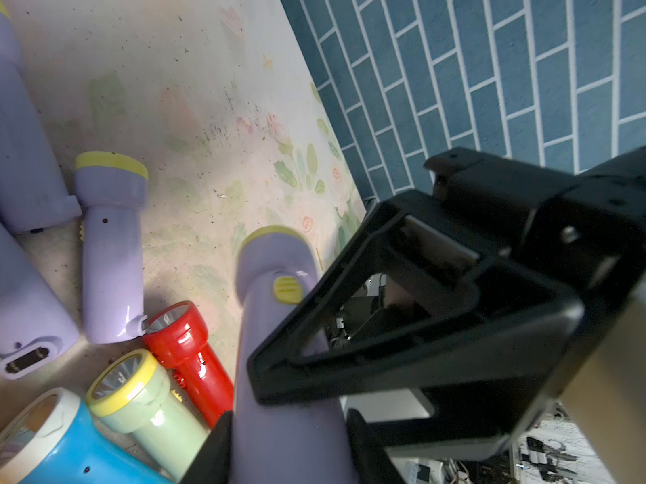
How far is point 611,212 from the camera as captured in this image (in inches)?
2.92

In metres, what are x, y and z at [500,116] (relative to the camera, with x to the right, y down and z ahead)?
(0.292, -0.195, 0.511)

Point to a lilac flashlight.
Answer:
[259,323]

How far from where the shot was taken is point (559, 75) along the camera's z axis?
45.9 cm

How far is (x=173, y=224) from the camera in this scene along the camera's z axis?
24.1 cm

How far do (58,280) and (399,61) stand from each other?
0.558 m

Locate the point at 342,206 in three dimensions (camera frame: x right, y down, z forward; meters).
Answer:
(0.034, -0.063, 0.545)

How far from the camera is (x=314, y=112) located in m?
0.507

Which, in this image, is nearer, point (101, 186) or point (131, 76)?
point (101, 186)

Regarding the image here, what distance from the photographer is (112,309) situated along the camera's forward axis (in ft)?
0.531

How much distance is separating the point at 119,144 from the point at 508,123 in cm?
57.4

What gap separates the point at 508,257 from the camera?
8.7cm

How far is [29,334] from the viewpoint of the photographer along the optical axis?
0.126m

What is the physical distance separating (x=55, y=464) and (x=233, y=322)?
0.169 metres

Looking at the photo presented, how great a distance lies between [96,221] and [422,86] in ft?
1.751

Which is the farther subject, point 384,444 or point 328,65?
point 328,65

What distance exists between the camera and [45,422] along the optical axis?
4.75 inches

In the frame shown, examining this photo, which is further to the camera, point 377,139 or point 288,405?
point 377,139
